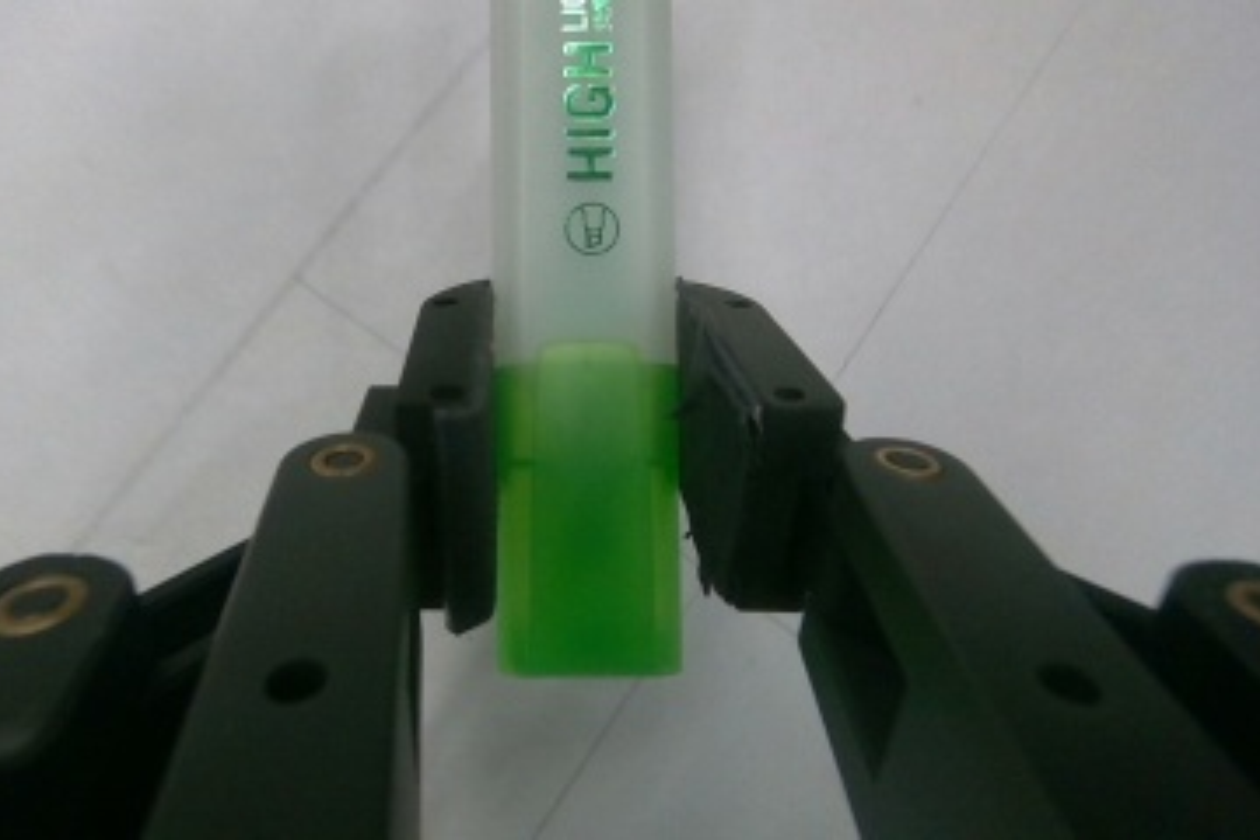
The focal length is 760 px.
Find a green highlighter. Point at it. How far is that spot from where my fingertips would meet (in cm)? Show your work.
Where the fingertips would meet: pixel (565, 387), depth: about 10.8 cm
Green highlighter: pixel (579, 50), depth: about 9.2 cm
Forward = object depth - fingertip depth = 9.2 - 10.8 = -1.6 cm
Right of the fingertips: about 0.1 cm
Down from the fingertips: about -4.1 cm
Total distance = sqrt(forward^2 + right^2 + down^2) = sqrt((-1.6)^2 + 0.1^2 + (-4.1)^2) = 4.4 cm
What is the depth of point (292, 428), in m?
0.139
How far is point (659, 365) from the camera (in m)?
0.092
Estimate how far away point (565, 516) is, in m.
0.089
